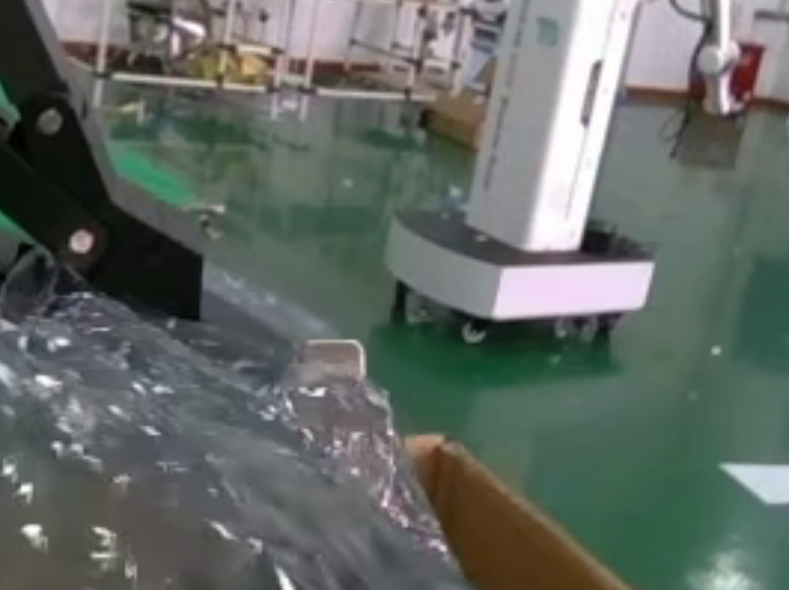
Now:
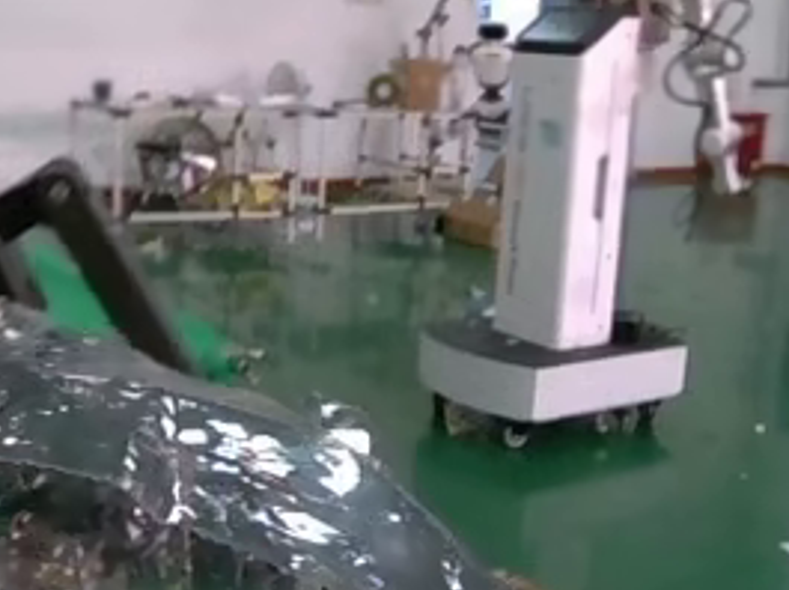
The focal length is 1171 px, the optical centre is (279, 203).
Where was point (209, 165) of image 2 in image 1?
[199, 32]
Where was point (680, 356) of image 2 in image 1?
[646, 271]
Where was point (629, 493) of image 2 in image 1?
[578, 399]
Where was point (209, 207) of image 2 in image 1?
[194, 74]
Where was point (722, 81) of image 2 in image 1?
out of view
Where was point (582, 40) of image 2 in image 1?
out of view
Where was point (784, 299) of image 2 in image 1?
[756, 230]
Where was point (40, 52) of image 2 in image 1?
out of view
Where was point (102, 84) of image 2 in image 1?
out of view
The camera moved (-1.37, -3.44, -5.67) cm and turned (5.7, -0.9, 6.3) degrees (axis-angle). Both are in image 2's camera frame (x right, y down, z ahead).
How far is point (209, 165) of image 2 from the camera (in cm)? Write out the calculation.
Same point in image 1: (199, 32)
Lens distortion: small
With the camera's turn undone = (199, 32) rotated by (-5.7, 0.9, -6.3) degrees = (206, 158)
Shift in y = 158 - 165 = -7 px, too small to triangulate
Estimated depth ~ 625.6 cm
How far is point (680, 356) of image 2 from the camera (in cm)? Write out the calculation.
Same point in image 1: (646, 271)
Lens distortion: small
With the camera's turn undone = (646, 271) rotated by (-5.7, 0.9, -6.3) degrees = (682, 347)
Shift in y = 347 - 356 = -9 px, too small to triangulate
Estimated depth ~ 348.3 cm
